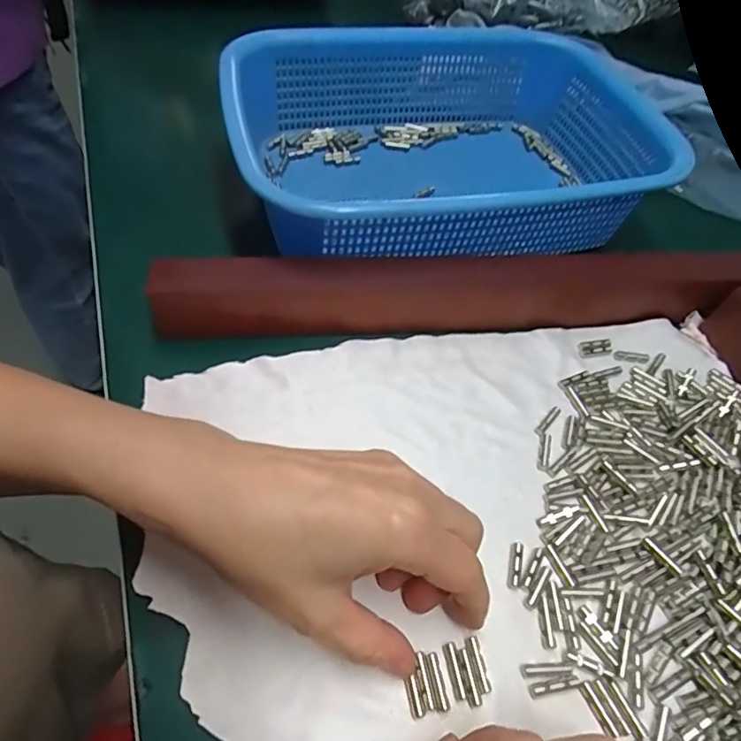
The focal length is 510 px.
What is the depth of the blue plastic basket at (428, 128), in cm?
36.7
